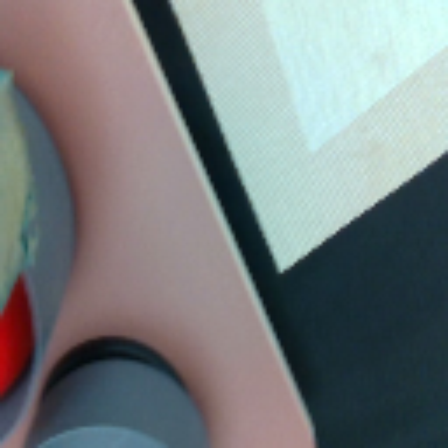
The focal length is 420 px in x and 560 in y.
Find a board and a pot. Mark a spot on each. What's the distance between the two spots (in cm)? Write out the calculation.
Board: at (176, 211), depth ≈ 25.3 cm
Pot: at (113, 393), depth ≈ 24.3 cm
Offset in the image plane ≈ 8.5 cm
Depth offset = 25.3 - 24.3 = 1.0 cm
Total distance = √(offset in the image plane² + depth offset²) = √(8.5² + 1.0²) = 8.6 cm
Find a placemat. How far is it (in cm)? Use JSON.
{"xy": [334, 89], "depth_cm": 23.2}
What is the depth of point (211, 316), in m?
0.27
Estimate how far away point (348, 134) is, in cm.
23.9
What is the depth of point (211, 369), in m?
0.28
